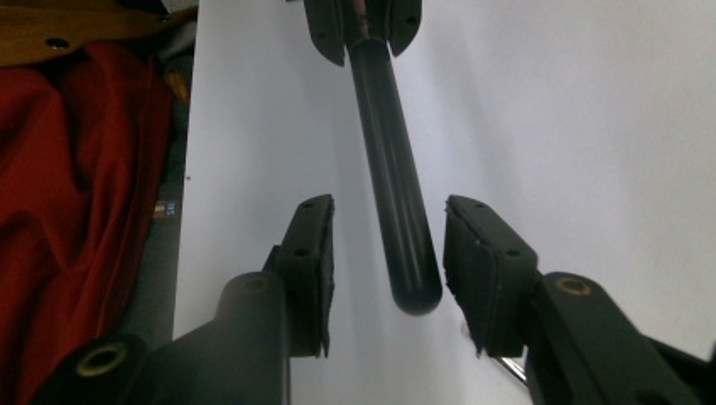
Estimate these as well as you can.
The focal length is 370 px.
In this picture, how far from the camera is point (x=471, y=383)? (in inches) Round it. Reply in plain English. The camera sees point (x=471, y=383) at a depth of 6 in.
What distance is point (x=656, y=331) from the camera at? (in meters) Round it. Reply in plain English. From the lens, point (x=656, y=331) is about 0.15 m away.
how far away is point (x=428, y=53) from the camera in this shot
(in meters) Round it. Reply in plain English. The z-distance from the camera to point (x=428, y=53) is 0.18 m.
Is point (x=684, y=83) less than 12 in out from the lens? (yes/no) Yes
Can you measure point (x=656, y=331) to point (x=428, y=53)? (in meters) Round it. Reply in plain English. The straight-line distance between point (x=656, y=331) and point (x=428, y=53) is 0.15 m.
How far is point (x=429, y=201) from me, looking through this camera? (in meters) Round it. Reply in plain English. From where the picture was taken, point (x=429, y=201) is about 0.17 m away.
